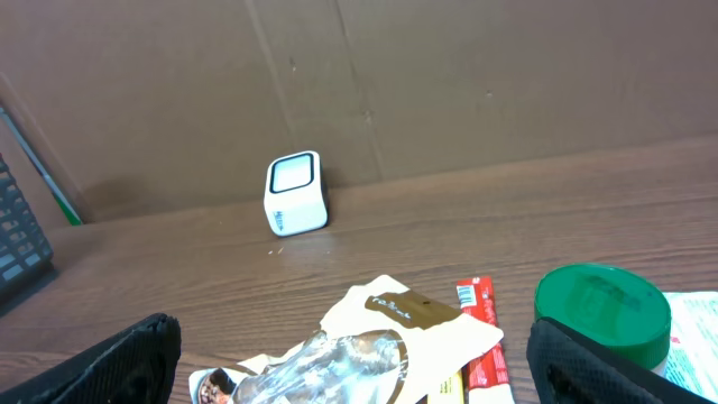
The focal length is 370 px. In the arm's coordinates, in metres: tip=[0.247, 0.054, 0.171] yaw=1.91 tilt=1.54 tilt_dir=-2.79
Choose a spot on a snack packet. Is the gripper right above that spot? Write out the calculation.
Snack packet: pixel (395, 341)
Where the gripper would land: below the image
Gap right in the image ≈ -0.010 m
Gap up in the image ≈ 0.137 m
Image right, in the arm's axes = (cos(yaw), sin(yaw)) = (cos(1.91), sin(1.91)) = (-0.333, 0.943)
Image up, in the arm's axes = (-sin(yaw), cos(yaw)) = (-0.943, -0.333)
Move = gap right × image right + gap up × image up = -0.010 × (-0.333, 0.943) + 0.137 × (-0.943, -0.333) = (-0.126, -0.055) m
Target = tip + move = (0.247, 0.054) + (-0.126, -0.055) = (0.121, -0.001) m
Length of the move = √((-0.126)² + (-0.055)²) = 0.137 m
Lined up (within 0.02 m)? 0.137 ≥ 0.02, so no
